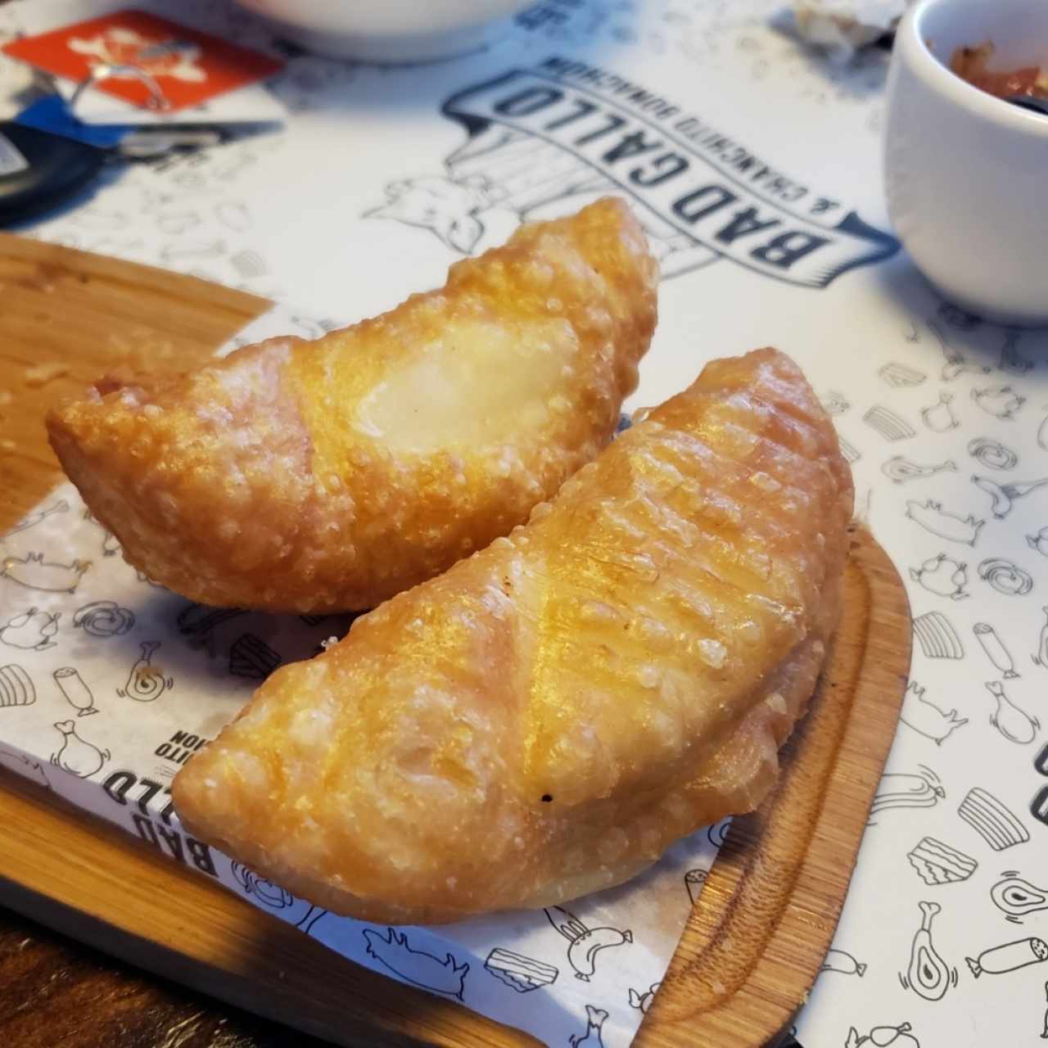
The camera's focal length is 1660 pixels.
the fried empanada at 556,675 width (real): 2.5 inches.
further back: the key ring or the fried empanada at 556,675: The key ring.
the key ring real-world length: 1.1 inches.
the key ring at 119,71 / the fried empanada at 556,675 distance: 12.4 inches.
